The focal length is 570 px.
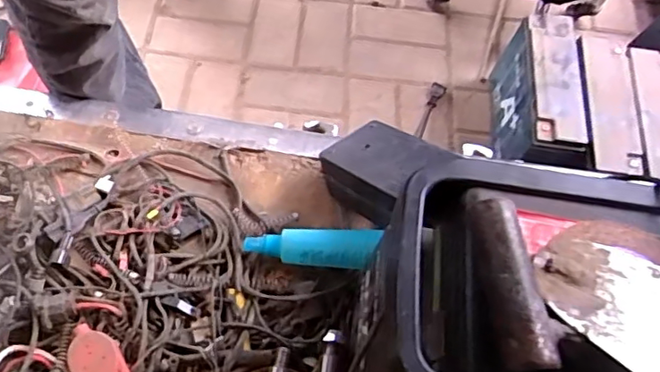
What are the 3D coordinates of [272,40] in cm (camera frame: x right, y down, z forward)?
(-11.7, -28.4, 112.7)

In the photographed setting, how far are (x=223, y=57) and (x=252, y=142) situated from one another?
0.489 metres

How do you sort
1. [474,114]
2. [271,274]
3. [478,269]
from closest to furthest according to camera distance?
[478,269]
[271,274]
[474,114]

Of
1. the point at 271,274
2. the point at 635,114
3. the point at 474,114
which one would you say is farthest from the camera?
the point at 474,114

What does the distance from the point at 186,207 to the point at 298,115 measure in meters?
0.478

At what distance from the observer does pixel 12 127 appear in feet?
2.041

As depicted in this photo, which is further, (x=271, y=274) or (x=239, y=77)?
(x=239, y=77)

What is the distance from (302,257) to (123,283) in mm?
181

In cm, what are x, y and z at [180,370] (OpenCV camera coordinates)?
(-14.3, 17.6, 51.9)

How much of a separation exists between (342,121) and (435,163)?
50.0cm

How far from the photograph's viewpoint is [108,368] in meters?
0.483

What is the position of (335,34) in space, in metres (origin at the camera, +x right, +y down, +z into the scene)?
(0.006, -0.295, 1.141)

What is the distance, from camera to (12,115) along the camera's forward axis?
63.1 centimetres

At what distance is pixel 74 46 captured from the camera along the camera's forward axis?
58.2 centimetres

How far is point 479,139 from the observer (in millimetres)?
1046

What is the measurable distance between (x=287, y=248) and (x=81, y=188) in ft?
0.777

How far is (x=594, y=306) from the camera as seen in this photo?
13.70 inches

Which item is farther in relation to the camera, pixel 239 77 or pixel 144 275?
pixel 239 77

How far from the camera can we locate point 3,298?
1.632 ft

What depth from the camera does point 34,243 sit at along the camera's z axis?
0.534 meters

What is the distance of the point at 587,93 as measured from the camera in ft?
2.984

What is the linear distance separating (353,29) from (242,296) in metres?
0.732

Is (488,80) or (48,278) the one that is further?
(488,80)
